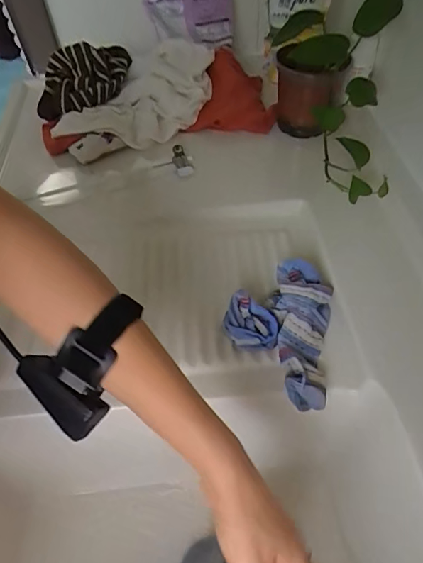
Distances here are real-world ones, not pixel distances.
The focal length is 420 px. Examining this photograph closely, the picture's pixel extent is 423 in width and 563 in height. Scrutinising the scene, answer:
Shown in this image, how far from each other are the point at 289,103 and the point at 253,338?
0.506 m

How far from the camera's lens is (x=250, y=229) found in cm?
59.8

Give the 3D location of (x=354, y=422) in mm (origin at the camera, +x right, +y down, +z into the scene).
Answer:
(152, 150, 449)

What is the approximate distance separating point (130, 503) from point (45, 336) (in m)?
0.320

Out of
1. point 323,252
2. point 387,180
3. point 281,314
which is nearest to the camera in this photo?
point 281,314

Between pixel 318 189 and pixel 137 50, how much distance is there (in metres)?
0.462

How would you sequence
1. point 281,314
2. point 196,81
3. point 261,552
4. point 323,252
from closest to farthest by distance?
1. point 261,552
2. point 281,314
3. point 323,252
4. point 196,81

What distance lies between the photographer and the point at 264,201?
617 mm

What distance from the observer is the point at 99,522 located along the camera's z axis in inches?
19.60

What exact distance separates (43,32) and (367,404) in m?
0.843

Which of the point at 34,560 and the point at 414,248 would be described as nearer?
the point at 34,560

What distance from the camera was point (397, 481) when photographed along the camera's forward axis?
0.442 metres

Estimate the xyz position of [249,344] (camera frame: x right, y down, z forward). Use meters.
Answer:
(0.040, 0.066, 0.441)

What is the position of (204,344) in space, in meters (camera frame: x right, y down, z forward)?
(-0.008, 0.068, 0.458)

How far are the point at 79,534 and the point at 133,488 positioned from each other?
76 millimetres

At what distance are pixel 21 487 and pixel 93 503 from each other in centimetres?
8.4

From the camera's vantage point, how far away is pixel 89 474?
513 millimetres

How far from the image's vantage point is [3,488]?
482 mm

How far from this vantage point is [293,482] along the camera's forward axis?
497 mm

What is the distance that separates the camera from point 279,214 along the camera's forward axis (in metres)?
0.621

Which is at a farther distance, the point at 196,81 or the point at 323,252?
the point at 196,81

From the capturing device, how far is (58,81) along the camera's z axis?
71.9cm
